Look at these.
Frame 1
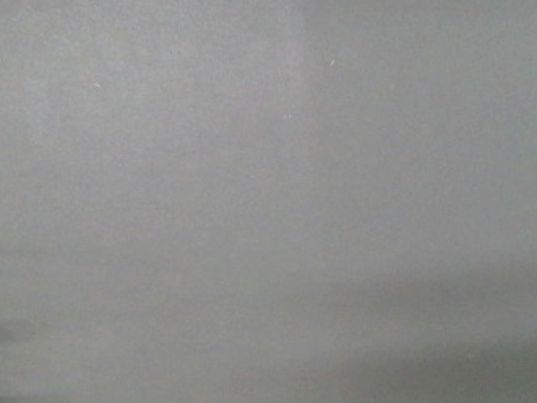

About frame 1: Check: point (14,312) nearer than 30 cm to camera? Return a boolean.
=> False
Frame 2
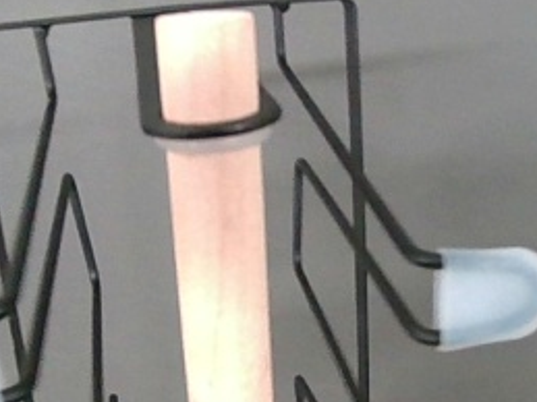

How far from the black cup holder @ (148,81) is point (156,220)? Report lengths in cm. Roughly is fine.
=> 39 cm.
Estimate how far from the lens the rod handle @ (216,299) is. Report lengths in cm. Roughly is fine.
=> 12 cm.
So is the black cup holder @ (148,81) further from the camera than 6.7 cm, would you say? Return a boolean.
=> True
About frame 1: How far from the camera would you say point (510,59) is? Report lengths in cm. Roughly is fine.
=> 48 cm.
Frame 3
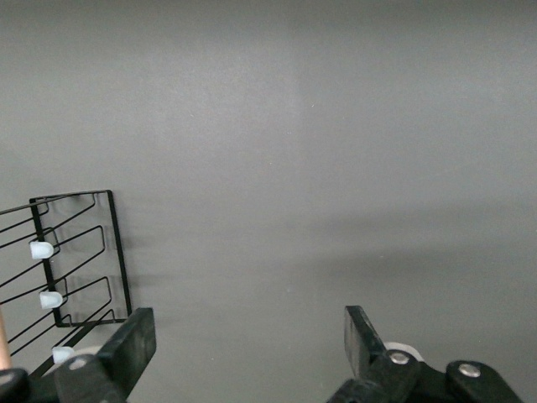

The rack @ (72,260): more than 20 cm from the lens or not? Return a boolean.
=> True
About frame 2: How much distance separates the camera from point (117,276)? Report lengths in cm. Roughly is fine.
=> 50 cm.
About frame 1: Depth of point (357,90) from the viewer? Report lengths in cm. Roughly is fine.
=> 49 cm.
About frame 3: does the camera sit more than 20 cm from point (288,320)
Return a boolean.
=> True
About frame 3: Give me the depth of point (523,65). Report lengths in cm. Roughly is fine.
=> 46 cm.
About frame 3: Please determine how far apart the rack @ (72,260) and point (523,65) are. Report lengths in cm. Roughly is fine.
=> 75 cm.
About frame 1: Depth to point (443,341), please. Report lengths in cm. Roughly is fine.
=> 50 cm.
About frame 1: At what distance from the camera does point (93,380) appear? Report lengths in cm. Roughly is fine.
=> 52 cm.
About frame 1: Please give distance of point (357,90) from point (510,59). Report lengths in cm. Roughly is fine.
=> 12 cm.
